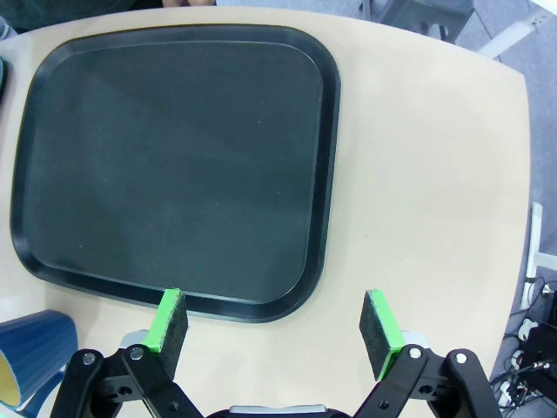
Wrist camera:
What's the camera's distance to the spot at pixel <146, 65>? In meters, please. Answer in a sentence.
The camera sees the spot at pixel <146, 65> at a depth of 0.274 meters.
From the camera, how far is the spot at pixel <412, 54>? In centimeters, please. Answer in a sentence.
The spot at pixel <412, 54> lies at roughly 27.2 centimeters from the camera.
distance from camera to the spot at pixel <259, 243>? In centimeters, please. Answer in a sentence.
The camera is separated from the spot at pixel <259, 243> by 27.6 centimeters.
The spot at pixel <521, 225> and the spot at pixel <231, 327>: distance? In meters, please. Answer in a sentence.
The direct distance between the spot at pixel <521, 225> and the spot at pixel <231, 327> works out to 0.328 meters.
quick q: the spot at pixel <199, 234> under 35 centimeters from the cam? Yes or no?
yes
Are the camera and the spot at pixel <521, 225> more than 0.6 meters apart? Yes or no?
no
